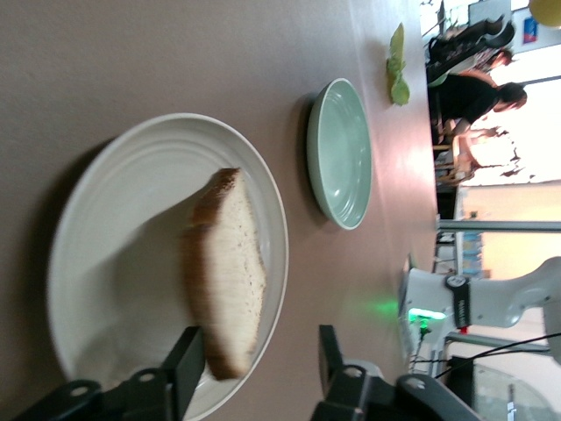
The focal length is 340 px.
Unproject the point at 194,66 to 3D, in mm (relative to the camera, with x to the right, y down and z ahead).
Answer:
(-68, -113, 259)

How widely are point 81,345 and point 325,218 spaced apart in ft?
1.127

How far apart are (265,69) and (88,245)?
0.813 feet

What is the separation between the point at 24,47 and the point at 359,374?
207mm

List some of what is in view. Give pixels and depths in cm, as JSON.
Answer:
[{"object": "beige plate", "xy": [115, 194], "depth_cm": 19.1}]

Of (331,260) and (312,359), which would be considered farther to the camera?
(331,260)

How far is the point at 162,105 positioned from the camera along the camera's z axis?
0.765 ft

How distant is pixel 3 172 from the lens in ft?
0.507

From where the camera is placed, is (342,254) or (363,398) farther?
(342,254)

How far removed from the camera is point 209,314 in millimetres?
155

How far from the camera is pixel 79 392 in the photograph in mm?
104

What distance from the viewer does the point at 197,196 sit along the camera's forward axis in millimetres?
235

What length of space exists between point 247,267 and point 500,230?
1.711m

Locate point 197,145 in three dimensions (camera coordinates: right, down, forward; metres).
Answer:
(-0.062, -0.050, 0.245)

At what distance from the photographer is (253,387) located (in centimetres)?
31.8

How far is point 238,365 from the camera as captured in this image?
16.2cm

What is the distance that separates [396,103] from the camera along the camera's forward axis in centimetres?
82.6

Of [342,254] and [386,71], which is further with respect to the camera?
[386,71]
